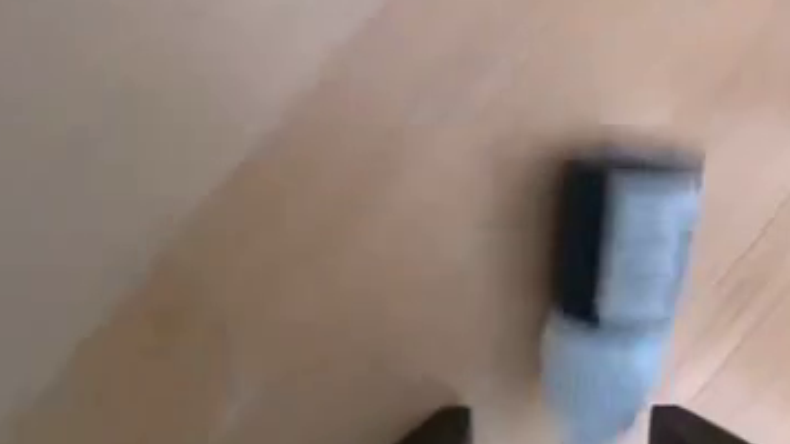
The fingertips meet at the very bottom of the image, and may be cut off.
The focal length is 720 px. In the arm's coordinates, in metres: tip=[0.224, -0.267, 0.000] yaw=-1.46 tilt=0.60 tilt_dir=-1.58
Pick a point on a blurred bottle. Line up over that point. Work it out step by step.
Blurred bottle: at (611, 291)
Spot straight below the gripper: (523, 411)
Gap right in the image ≈ 0.007 m
Gap up in the image ≈ 0.023 m
Image right, in the arm's axes = (cos(yaw), sin(yaw)) = (cos(-1.46), sin(-1.46)) = (0.111, -0.994)
Image up, in the arm's axes = (-sin(yaw), cos(yaw)) = (0.994, 0.111)
Move = gap right × image right + gap up × image up = 0.007 × (0.111, -0.994) + 0.023 × (0.994, 0.111) = (0.024, -0.004) m
Goal = tip + move = (0.224, -0.267) + (0.024, -0.004) = (0.248, -0.271) m
Distance to move = √(0.024² + (-0.004)²) = 0.024 m
Lined up before moving (within 0.02 m)? 0.024 ≥ 0.02, so no
